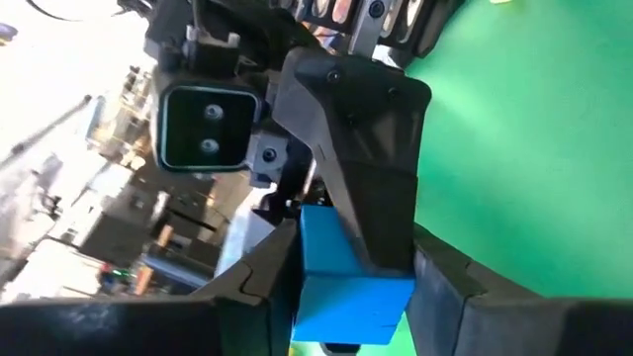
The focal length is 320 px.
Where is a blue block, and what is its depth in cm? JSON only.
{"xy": [352, 305], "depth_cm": 8.9}
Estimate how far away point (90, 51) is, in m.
4.198
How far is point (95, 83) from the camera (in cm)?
450.2
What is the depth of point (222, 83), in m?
0.144
